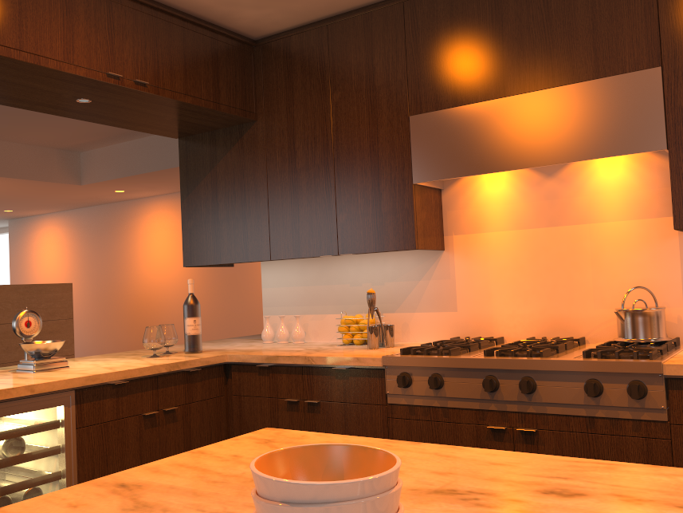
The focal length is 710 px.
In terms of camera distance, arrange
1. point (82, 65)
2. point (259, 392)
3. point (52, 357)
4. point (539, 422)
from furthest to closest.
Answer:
point (259, 392) → point (52, 357) → point (82, 65) → point (539, 422)

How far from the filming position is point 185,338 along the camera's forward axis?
3571 millimetres

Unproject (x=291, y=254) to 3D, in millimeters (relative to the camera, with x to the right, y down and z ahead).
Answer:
(-263, -8, 3684)

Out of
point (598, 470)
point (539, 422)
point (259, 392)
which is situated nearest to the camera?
point (598, 470)

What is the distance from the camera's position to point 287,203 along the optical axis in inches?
146

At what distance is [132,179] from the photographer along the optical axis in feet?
27.2

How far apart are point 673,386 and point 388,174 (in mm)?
1557

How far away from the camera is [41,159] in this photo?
8.13 m

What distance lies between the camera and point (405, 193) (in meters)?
3.32

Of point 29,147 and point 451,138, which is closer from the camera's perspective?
point 451,138

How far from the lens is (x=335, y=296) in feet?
12.8

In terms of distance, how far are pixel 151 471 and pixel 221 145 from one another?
2.93 metres

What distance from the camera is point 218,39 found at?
3599 millimetres

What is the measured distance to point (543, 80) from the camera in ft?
9.73

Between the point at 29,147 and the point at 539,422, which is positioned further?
the point at 29,147

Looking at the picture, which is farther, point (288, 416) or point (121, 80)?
point (288, 416)

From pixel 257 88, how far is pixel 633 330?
7.37 ft

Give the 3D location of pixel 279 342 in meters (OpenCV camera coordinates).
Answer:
(-0.35, 0.48, 3.93)

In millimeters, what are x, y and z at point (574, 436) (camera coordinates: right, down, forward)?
(830, 643, 2548)

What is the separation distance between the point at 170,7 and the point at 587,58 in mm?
1914

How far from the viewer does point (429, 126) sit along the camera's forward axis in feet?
10.6

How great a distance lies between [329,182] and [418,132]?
0.54 meters

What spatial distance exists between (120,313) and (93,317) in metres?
0.63
